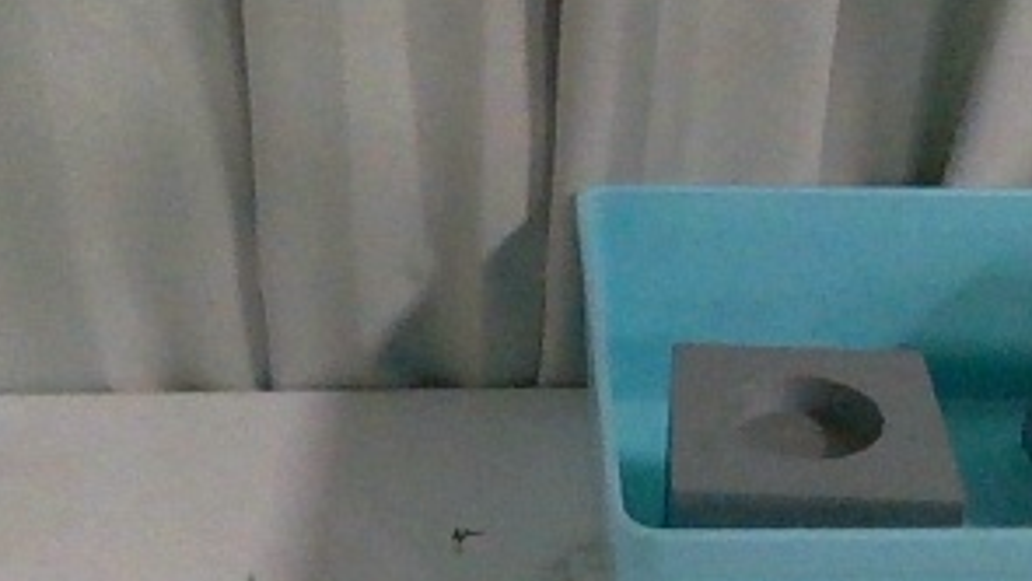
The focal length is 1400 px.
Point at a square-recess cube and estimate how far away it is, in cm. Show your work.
Pixel: (785, 432)
Edges: (669, 435), (946, 435)
Apparent size = 946 - 669 = 277 px
Physical size ≈ 9.0 cm
Distance from the camera = focal length × physical size / apparent size = 1400 × 9.0 / 277 = 45.5 cm
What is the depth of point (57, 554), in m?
0.530
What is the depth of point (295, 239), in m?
0.584
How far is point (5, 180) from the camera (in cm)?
56.1
